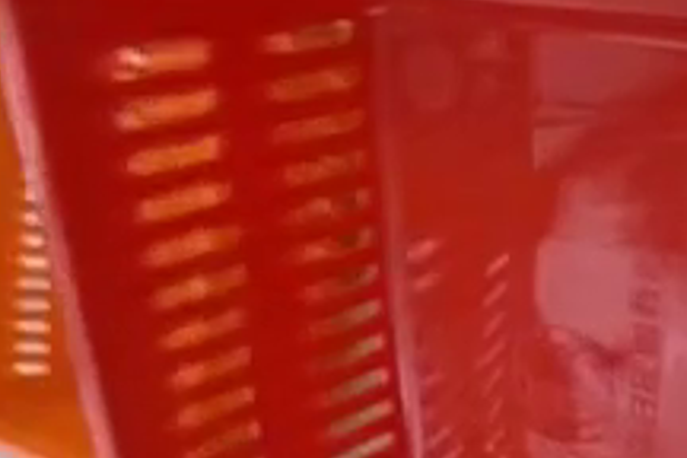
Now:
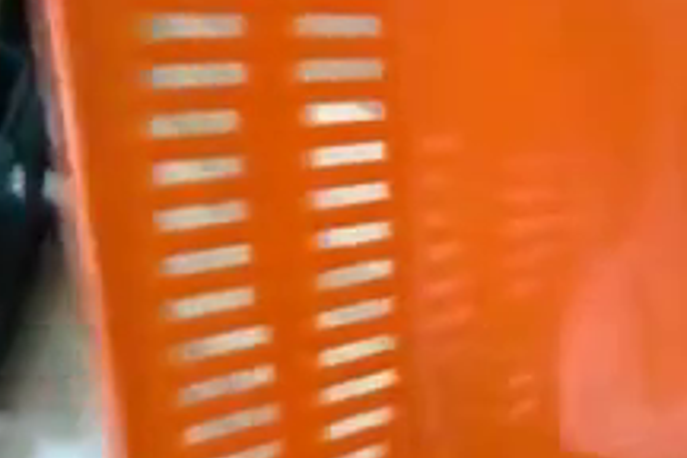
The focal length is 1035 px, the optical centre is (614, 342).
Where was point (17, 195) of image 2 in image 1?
out of view
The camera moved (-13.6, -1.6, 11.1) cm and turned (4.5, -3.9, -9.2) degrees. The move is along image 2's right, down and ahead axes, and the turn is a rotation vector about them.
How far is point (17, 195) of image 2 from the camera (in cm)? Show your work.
Same point in image 1: out of view, so can't triangulate
Depth ≈ 41.9 cm
